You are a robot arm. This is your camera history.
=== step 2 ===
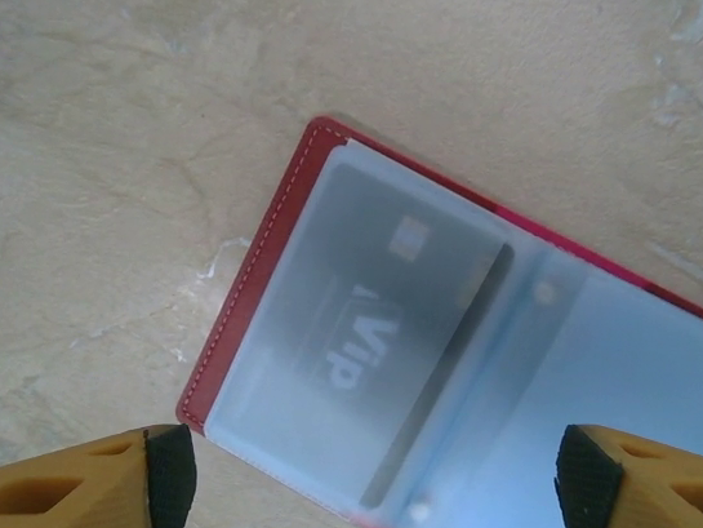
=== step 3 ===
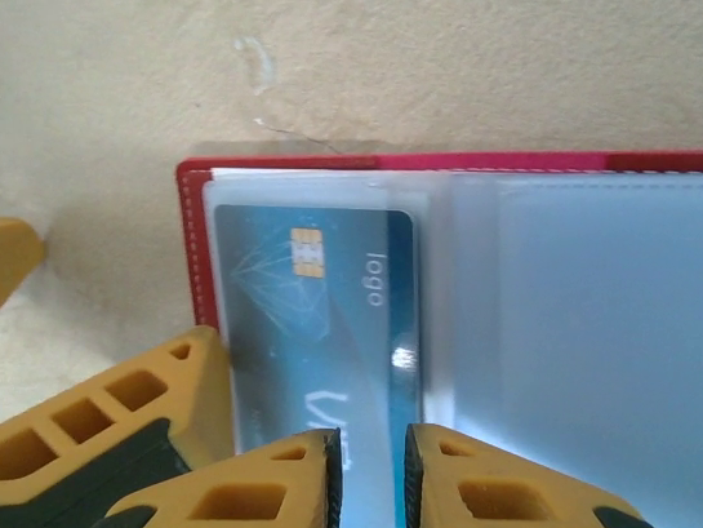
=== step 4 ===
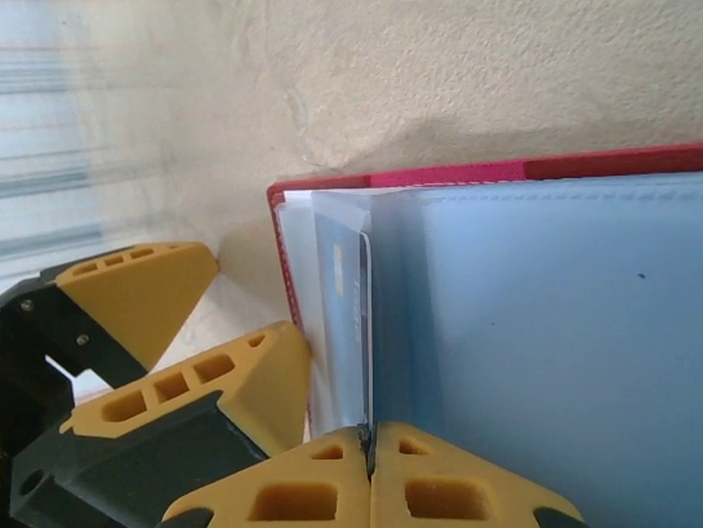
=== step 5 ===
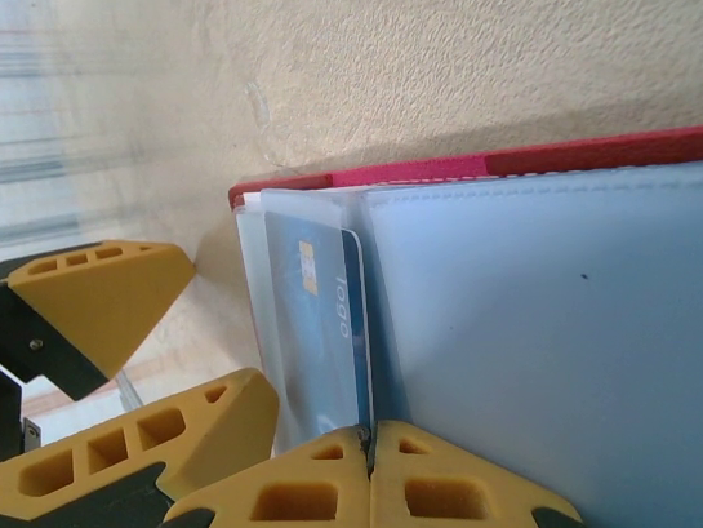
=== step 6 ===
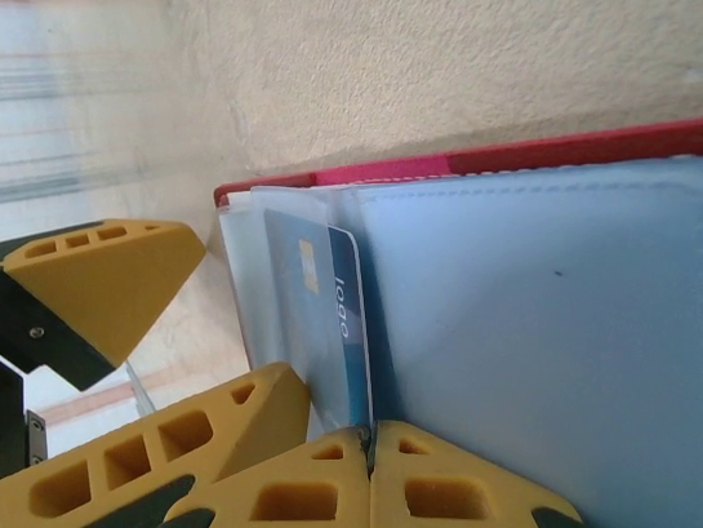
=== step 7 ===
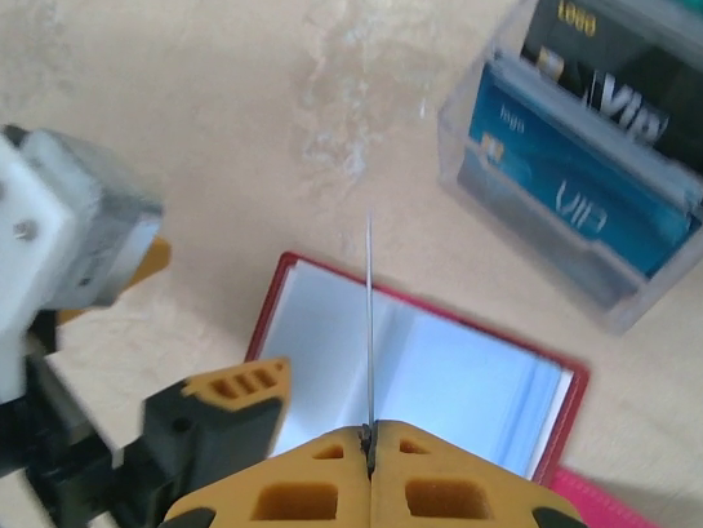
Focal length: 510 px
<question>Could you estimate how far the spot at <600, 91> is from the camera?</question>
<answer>Approx. 0.172 metres.</answer>
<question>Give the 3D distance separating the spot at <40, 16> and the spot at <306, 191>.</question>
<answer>Approx. 0.312 metres.</answer>
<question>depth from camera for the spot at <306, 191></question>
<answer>Approx. 0.278 metres.</answer>
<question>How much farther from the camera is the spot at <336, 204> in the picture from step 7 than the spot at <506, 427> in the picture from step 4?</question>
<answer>0.174 metres.</answer>
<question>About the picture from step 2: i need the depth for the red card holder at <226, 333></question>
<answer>Approx. 0.160 metres.</answer>
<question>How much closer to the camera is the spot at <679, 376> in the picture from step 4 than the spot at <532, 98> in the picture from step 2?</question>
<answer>0.072 metres.</answer>
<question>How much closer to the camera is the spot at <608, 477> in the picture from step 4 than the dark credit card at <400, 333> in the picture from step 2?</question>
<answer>0.064 metres.</answer>
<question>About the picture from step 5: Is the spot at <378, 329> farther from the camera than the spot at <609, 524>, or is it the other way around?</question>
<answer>The spot at <378, 329>.</answer>
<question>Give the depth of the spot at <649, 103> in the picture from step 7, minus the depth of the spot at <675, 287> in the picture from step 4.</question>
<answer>0.099 metres.</answer>
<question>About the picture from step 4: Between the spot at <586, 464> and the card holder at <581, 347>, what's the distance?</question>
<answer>Approx. 0.020 metres.</answer>
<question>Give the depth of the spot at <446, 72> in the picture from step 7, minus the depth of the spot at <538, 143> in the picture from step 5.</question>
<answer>0.186 metres.</answer>
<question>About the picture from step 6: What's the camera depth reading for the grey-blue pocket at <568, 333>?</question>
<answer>Approx. 0.059 metres.</answer>
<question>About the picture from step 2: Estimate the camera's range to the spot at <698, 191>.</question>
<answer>Approx. 0.128 metres.</answer>
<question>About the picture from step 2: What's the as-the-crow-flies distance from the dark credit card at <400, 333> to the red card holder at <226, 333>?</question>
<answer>Approx. 0.056 metres.</answer>
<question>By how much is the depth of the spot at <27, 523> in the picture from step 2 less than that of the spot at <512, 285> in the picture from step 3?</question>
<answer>0.035 metres.</answer>
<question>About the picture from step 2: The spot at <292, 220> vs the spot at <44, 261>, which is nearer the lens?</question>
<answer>The spot at <292, 220>.</answer>
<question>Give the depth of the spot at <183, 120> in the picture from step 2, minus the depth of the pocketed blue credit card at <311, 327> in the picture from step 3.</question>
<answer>0.043 metres.</answer>
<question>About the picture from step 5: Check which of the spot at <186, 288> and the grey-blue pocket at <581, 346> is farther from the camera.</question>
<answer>The spot at <186, 288>.</answer>
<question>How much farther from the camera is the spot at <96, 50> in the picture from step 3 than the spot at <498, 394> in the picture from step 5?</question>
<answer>0.078 metres.</answer>
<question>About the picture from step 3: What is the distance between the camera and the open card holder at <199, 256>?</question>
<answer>Approx. 0.137 metres.</answer>
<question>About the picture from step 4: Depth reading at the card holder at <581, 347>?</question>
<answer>Approx. 0.076 metres.</answer>
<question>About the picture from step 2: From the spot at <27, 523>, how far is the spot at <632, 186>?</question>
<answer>Approx. 0.143 metres.</answer>
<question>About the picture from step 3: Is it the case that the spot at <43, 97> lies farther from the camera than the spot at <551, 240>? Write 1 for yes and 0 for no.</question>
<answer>1</answer>
